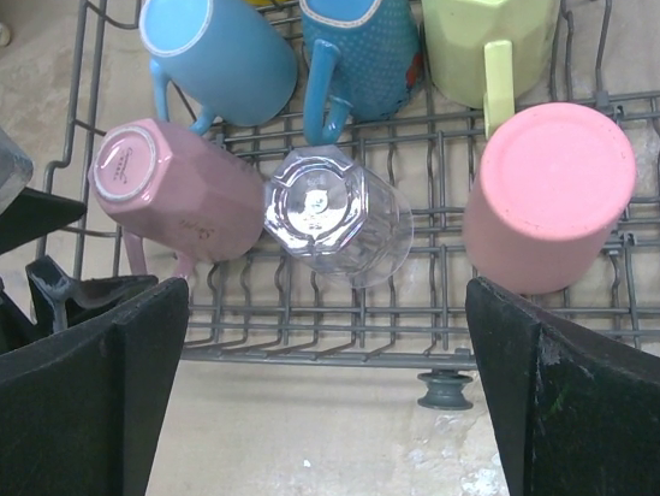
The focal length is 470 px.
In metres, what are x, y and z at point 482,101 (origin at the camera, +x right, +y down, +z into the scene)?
(0.107, -0.102, 0.328)

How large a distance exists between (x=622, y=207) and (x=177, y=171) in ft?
0.746

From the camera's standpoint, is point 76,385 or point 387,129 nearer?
point 76,385

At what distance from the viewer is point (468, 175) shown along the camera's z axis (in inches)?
13.42

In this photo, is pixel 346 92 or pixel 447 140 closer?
pixel 346 92

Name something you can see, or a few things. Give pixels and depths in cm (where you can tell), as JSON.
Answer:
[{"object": "clear glass", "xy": [334, 214]}, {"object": "salmon tumbler", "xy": [551, 190], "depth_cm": 19.3}, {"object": "pink mug", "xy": [160, 190], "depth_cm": 27.3}]

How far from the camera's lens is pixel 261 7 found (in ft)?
1.306

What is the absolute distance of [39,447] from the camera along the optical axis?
0.245 feet

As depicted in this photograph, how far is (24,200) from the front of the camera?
271mm

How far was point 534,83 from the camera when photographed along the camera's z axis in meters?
0.325

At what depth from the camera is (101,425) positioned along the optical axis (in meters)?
0.095

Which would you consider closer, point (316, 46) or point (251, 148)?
point (316, 46)

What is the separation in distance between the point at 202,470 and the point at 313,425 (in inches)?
3.99

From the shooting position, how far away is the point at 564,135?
0.640ft

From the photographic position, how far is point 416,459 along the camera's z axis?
330 mm

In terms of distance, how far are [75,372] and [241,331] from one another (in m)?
0.297

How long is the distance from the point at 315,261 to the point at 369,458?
0.159 meters

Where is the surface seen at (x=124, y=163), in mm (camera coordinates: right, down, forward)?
(-123, -51, 280)
